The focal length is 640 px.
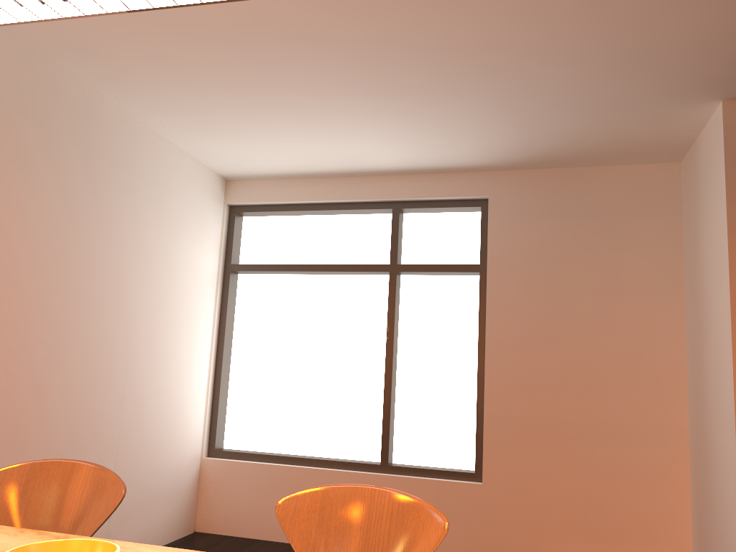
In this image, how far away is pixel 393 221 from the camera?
532cm

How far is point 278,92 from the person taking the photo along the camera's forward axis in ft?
12.7

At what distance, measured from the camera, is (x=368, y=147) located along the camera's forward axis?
473cm

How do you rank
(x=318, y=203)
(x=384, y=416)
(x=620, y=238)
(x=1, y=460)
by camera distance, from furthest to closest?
(x=318, y=203)
(x=384, y=416)
(x=620, y=238)
(x=1, y=460)

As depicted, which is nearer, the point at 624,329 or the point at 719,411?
the point at 719,411

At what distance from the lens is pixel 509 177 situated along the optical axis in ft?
16.5

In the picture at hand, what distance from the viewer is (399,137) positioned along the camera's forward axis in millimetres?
4499

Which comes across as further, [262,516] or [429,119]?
[262,516]

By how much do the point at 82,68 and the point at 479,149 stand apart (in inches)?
105

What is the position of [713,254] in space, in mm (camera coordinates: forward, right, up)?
(3831, 2076, 127)

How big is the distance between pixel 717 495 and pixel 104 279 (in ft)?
12.9

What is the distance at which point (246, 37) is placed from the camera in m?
3.26

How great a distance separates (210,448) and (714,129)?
14.6 feet

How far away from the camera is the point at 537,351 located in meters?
4.76

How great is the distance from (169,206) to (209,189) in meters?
0.64

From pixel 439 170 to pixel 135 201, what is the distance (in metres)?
2.33

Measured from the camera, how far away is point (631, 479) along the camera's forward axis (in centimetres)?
443

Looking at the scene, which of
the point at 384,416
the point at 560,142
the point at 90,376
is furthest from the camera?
the point at 384,416

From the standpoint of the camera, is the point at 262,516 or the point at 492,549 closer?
the point at 492,549

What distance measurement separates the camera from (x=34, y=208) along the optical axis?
3500 millimetres

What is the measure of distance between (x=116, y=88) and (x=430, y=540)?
11.5 ft

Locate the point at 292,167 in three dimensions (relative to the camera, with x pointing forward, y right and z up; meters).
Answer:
(5.27, -0.62, 0.89)

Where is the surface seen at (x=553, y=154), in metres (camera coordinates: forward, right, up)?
(4.68, 1.36, 0.89)
